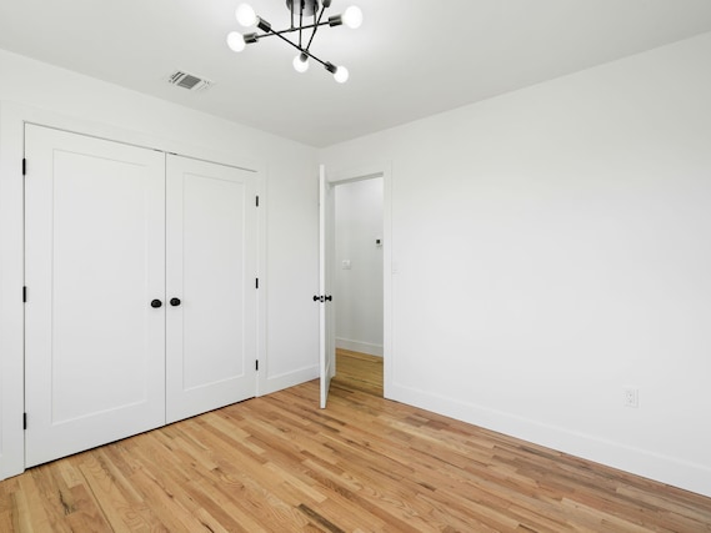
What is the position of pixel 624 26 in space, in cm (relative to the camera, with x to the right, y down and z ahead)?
(147, -131, 188)

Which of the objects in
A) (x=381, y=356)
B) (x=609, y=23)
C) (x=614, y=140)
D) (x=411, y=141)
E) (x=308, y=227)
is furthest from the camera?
(x=381, y=356)

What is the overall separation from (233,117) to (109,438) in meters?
2.74

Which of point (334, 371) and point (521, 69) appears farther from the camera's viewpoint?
point (334, 371)

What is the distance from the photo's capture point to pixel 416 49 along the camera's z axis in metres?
2.16

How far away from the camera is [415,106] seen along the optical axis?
2.95 metres

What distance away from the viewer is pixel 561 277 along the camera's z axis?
2.43 meters

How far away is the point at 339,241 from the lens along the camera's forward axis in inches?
214

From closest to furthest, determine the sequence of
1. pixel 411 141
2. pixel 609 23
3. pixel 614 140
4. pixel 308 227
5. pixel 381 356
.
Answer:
pixel 609 23 < pixel 614 140 < pixel 411 141 < pixel 308 227 < pixel 381 356

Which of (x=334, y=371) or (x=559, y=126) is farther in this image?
(x=334, y=371)

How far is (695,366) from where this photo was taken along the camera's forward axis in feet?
6.45

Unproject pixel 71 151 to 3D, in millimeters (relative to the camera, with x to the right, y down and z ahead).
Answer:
(-1919, -782, 2527)

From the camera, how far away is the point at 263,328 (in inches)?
141

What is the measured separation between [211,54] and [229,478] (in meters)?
2.62

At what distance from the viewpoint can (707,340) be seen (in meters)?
1.93

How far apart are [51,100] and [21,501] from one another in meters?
2.42

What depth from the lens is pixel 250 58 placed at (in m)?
2.30

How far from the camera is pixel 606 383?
7.37ft

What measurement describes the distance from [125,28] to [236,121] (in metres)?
1.33

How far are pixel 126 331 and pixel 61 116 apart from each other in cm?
153

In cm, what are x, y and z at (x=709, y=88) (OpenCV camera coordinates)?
(199, -100, 191)

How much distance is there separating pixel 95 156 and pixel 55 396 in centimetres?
166

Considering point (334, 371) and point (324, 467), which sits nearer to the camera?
point (324, 467)
